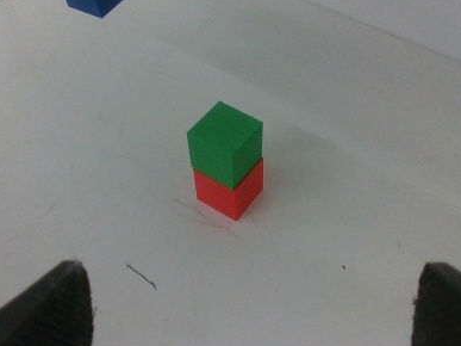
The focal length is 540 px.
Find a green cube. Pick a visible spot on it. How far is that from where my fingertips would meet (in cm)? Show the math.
Where the fingertips would meet: at (250, 302), depth ≈ 11.9 cm
Green cube: at (226, 134), depth ≈ 48.0 cm
Forward = object depth - fingertip depth = 48.0 - 11.9 = 36.1 cm
Right of the fingertips ≈ 0.2 cm
Down from the fingertips ≈ -5.2 cm
Straight-line distance = sqrt(forward^2 + right^2 + down^2) = sqrt(36.1^2 + 0.2^2 + (-5.2)^2) = 36.5 cm
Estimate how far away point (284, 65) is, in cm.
70.4
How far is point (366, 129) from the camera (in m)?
0.627
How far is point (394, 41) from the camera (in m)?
0.732
